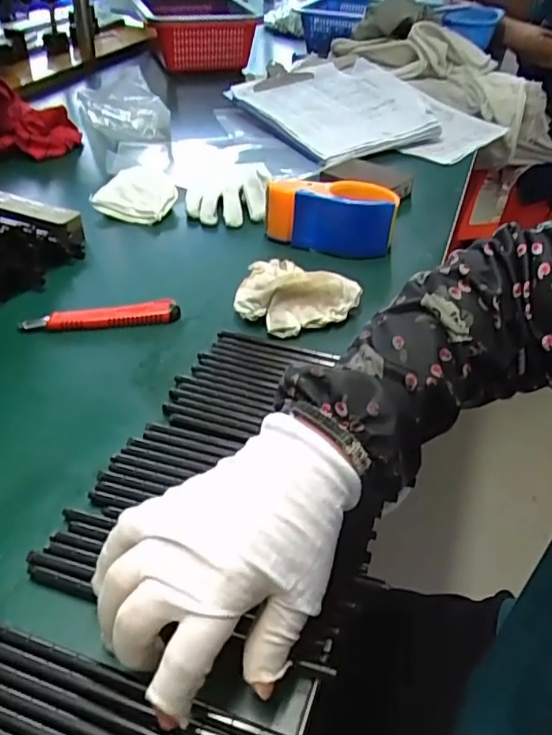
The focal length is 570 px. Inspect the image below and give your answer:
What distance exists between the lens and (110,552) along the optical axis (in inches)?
11.36

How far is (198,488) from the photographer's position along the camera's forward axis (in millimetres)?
298

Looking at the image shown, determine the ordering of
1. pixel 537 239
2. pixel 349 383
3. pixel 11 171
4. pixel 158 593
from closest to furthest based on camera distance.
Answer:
pixel 158 593
pixel 349 383
pixel 537 239
pixel 11 171

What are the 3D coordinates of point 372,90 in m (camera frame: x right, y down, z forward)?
(0.176, -0.502, 1.034)

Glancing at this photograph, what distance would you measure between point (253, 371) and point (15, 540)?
0.203 meters

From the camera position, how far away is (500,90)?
3.382 feet

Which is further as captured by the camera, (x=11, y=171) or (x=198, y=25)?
(x=198, y=25)

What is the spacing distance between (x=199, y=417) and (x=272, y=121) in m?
0.696

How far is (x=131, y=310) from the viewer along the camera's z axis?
511mm

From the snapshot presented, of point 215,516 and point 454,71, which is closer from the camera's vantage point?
point 215,516

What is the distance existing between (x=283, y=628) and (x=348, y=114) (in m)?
0.883

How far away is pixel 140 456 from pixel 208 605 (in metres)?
0.156

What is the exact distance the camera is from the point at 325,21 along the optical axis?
1.457 metres

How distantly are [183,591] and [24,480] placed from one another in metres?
0.177

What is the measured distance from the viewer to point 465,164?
2.878 feet

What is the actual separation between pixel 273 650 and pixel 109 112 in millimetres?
868

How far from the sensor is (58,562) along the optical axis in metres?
0.324

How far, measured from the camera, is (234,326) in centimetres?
51.2

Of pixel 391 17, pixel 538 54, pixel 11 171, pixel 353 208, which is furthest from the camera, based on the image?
pixel 538 54

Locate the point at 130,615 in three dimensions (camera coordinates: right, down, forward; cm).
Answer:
(-6.4, 10.9, 25.1)

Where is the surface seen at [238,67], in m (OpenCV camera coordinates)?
(-0.090, -0.720, 1.369)

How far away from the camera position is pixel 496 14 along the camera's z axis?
1.576m
